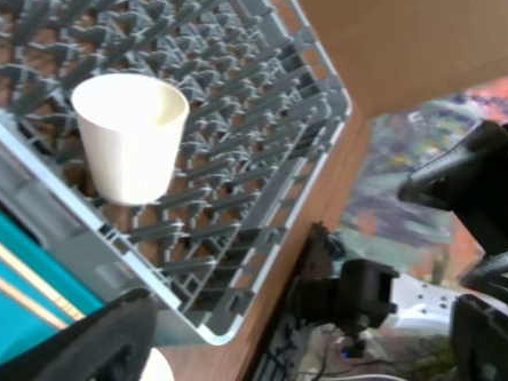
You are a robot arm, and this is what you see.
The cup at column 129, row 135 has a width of 0.07 m.
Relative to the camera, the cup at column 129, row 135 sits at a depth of 0.26 m.
